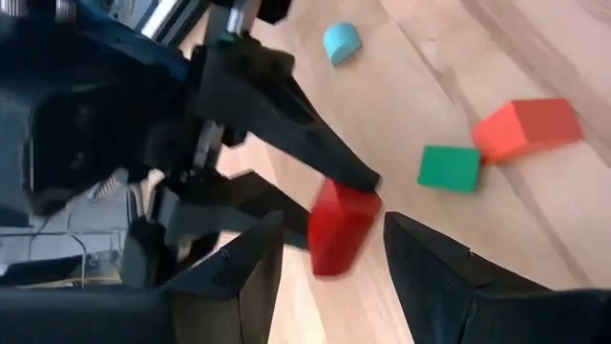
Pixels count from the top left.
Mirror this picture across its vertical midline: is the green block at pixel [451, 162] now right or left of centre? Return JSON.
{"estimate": "left"}
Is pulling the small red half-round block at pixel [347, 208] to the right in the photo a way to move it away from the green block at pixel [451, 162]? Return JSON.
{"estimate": "no"}
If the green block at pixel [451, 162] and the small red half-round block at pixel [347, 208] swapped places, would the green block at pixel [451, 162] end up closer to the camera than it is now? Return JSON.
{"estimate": "yes"}
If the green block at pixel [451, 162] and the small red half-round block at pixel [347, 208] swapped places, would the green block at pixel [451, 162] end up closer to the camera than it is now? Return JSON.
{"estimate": "yes"}
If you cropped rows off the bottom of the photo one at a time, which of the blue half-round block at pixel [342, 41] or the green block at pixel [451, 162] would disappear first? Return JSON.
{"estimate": "the green block"}
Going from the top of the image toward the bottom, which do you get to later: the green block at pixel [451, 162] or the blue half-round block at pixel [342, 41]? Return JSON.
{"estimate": "the green block"}
